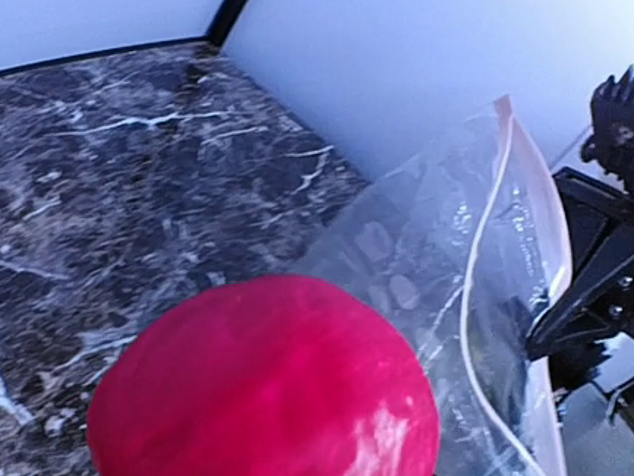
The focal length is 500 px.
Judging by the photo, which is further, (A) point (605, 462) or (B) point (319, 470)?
(A) point (605, 462)

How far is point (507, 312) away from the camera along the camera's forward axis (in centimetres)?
20.8

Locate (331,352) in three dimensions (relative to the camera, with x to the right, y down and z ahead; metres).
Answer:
(0.002, 0.018, 0.078)

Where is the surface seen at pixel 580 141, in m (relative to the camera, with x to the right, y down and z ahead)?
(0.407, -0.146, 0.694)

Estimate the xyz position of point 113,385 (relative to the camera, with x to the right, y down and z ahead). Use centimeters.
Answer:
(-3.5, 2.6, 7.9)

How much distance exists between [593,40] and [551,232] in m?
0.60

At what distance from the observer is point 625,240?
0.21 metres

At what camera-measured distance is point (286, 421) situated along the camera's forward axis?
69 millimetres

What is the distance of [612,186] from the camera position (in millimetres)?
240

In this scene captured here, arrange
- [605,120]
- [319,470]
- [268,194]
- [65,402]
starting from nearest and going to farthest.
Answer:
1. [319,470]
2. [605,120]
3. [65,402]
4. [268,194]

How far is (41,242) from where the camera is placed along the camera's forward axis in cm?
39.6

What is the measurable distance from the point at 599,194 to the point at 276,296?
0.22 meters

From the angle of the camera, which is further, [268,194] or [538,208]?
[268,194]

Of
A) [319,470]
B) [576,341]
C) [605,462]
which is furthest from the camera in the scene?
[605,462]

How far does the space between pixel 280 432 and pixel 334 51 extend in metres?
0.83

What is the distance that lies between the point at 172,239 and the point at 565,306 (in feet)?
1.26

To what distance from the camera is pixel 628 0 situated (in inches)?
22.91

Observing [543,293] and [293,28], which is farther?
[293,28]

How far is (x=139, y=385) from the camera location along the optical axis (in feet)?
0.25

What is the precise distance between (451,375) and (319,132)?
0.73 m

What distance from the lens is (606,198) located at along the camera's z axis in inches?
9.23

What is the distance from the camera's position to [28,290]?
0.36 meters

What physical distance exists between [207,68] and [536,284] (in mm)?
684
